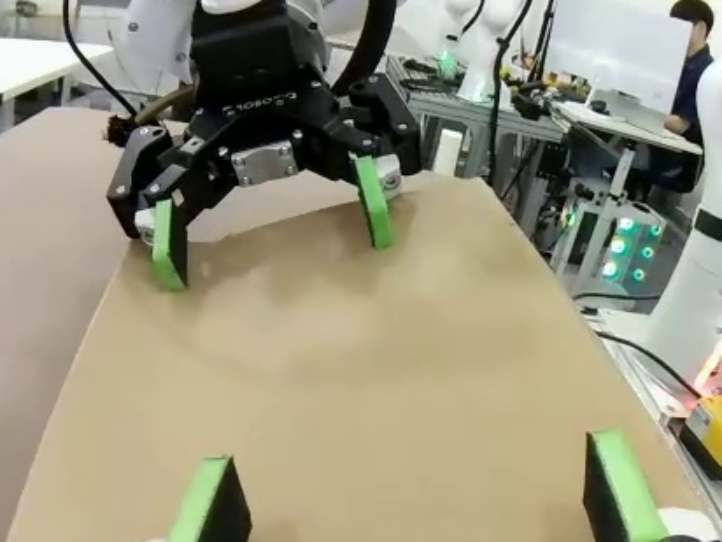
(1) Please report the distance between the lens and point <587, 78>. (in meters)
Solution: Approx. 2.336 m.
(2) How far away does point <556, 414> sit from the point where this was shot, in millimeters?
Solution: Approx. 188 mm.
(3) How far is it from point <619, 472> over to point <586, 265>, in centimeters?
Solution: Approx. 255.6 cm.
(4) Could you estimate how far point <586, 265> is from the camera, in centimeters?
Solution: Approx. 251.7 cm.
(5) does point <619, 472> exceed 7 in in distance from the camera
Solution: No.
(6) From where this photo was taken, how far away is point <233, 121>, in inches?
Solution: Approx. 12.5 in.
